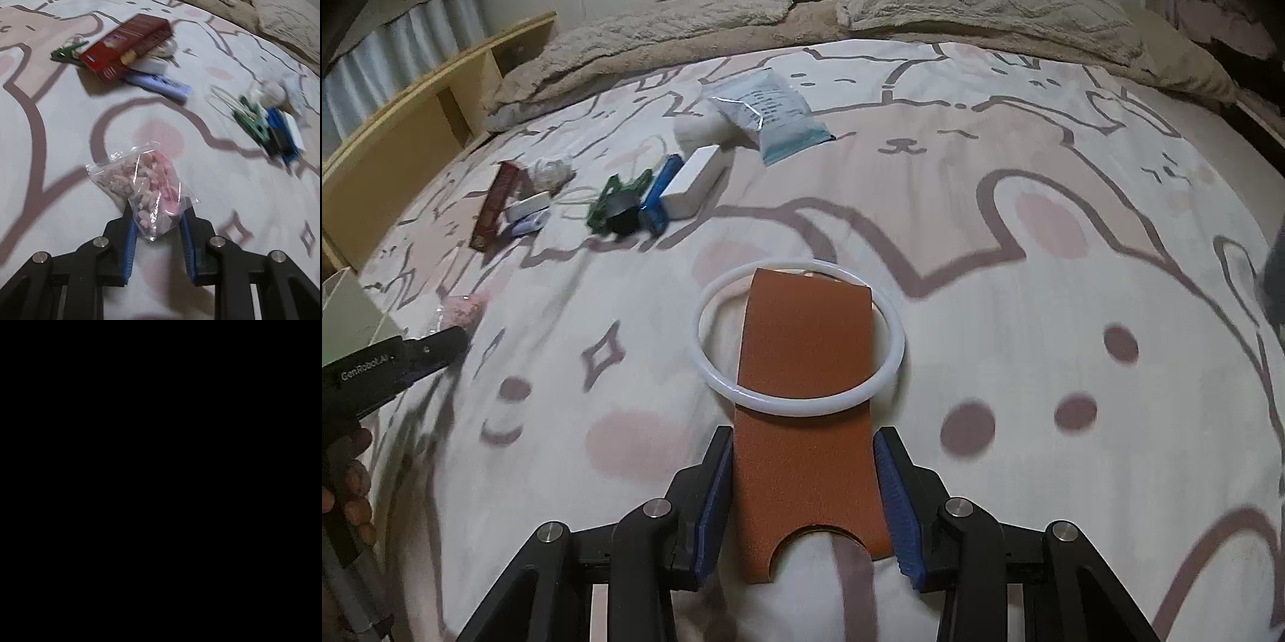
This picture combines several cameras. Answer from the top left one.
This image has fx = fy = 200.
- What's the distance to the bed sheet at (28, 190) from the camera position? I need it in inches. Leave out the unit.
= 4
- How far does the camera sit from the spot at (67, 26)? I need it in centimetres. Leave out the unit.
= 24
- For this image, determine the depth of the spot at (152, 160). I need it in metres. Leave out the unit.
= 0.14
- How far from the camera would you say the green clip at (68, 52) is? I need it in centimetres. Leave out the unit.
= 19
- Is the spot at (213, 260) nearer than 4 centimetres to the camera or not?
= no
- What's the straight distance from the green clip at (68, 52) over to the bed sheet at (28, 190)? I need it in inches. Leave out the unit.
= 6
